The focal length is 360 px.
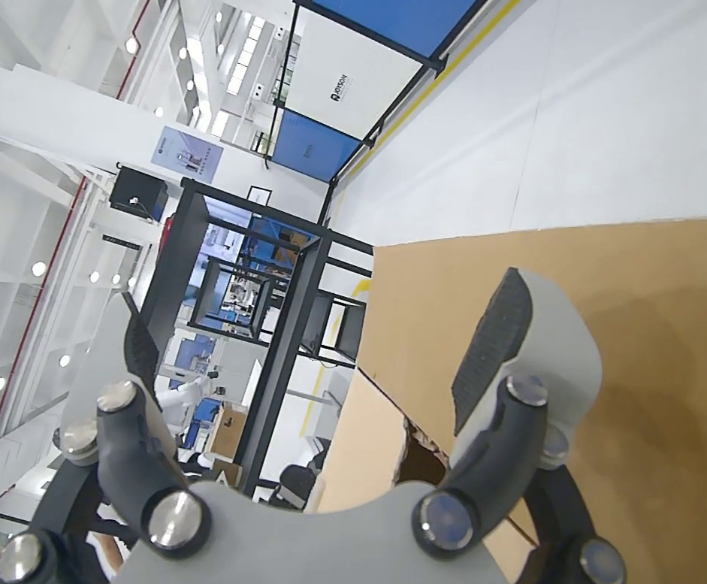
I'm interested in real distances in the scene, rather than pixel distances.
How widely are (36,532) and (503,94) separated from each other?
213.9 cm

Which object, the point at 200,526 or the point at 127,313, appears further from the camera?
the point at 127,313

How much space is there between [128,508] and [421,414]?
192mm

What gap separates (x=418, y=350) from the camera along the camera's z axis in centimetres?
25.1

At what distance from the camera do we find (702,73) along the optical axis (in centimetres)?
86.2

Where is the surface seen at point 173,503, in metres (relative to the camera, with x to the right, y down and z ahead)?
(-0.028, 0.034, 0.058)

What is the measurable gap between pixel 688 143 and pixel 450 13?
6.371ft

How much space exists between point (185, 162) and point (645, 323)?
3.763 meters

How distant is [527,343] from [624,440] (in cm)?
6.4

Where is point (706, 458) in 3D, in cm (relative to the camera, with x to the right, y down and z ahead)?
(8.8, 4.2, 9.3)

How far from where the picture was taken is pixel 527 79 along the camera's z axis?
5.233 feet

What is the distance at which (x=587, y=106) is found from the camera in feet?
3.992

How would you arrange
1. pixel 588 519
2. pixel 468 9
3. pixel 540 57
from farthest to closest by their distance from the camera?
pixel 468 9 > pixel 540 57 > pixel 588 519

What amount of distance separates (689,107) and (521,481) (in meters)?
1.267

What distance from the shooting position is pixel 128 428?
0.072m

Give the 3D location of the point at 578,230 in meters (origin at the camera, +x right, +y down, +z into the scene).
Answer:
(0.082, -0.021, 0.136)

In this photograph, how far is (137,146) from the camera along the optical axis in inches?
124.72

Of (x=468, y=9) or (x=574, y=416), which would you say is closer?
(x=574, y=416)

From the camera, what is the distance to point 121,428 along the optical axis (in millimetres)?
72

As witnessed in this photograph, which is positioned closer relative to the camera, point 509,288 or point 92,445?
point 92,445

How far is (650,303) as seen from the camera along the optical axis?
11.0 centimetres

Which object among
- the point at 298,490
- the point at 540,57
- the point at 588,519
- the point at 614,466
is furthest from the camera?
the point at 540,57

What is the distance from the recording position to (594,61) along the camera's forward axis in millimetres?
1231
